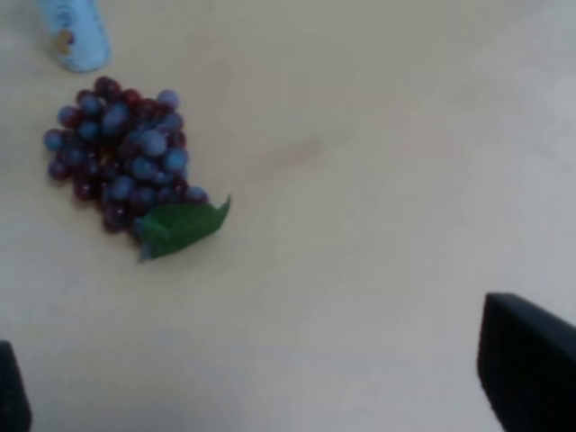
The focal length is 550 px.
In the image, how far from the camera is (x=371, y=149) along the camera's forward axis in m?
0.456

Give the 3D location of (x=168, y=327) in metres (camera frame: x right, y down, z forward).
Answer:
(-0.083, 0.067, 0.370)

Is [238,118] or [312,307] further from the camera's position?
[238,118]

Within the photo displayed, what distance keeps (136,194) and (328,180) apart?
0.482 feet

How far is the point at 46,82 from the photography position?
1.587 ft

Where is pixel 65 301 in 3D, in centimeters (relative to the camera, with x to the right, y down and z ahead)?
(-15.5, 5.1, 37.9)

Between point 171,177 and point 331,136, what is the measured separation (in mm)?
143

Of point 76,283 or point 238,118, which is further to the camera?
point 238,118

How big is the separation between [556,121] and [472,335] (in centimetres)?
21.6

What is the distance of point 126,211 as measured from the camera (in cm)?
40.0

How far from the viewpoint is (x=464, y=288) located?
15.32 inches

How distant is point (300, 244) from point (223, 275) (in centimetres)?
6.1

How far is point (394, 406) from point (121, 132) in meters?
0.269

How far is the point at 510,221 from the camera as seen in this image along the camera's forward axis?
418 mm

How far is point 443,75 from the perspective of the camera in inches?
19.83

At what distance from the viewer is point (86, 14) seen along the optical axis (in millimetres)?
438

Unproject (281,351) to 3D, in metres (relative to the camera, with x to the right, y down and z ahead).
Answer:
(-0.008, 0.081, 0.362)

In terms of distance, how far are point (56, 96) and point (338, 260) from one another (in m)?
0.281

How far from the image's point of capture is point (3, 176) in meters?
0.432

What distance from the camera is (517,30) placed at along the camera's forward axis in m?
0.535

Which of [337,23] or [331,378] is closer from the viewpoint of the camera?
[331,378]
